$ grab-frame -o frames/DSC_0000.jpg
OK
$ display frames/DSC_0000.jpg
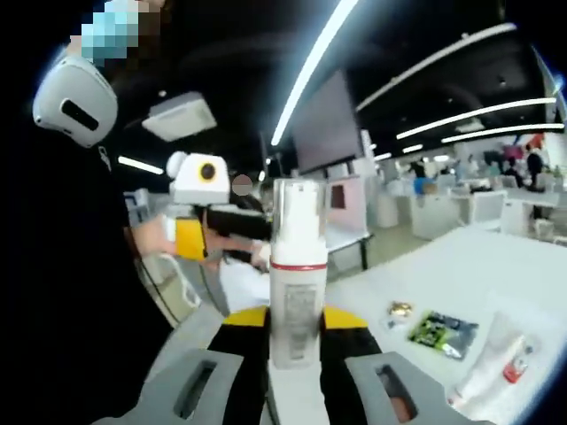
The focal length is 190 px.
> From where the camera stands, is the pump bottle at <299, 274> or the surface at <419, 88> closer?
the pump bottle at <299, 274>
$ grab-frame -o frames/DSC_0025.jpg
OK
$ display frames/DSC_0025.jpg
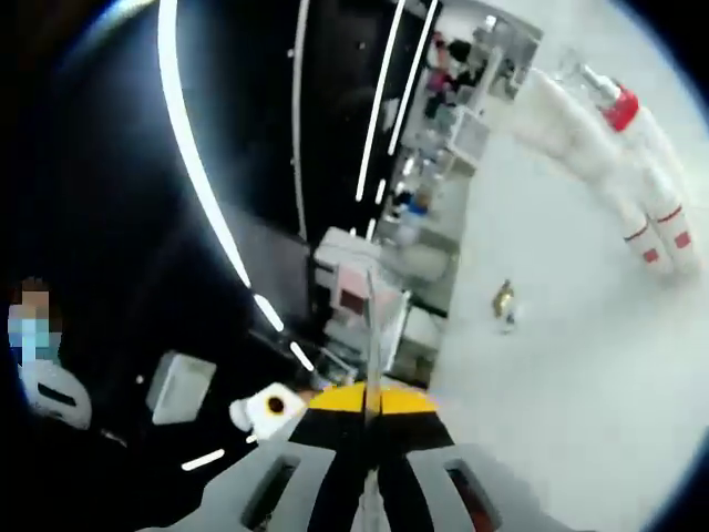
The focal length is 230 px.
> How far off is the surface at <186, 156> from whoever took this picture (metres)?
~1.15 meters
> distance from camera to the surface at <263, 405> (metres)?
~0.21 meters
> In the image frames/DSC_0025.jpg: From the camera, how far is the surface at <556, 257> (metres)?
~0.26 meters
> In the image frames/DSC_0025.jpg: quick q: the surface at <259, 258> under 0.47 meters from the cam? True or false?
false
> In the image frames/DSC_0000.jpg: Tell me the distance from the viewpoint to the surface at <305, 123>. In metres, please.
~0.88 meters
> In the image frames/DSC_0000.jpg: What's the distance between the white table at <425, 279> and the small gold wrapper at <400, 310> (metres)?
~0.19 meters
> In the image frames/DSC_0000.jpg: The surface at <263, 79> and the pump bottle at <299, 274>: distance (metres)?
~2.88 meters
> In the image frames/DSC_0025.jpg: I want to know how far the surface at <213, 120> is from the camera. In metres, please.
~1.46 meters
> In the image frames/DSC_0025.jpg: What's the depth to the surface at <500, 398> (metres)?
~0.27 meters
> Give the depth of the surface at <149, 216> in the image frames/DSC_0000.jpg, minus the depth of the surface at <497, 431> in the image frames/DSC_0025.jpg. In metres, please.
3.81 meters
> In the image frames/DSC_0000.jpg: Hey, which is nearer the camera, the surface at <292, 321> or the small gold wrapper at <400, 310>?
the surface at <292, 321>
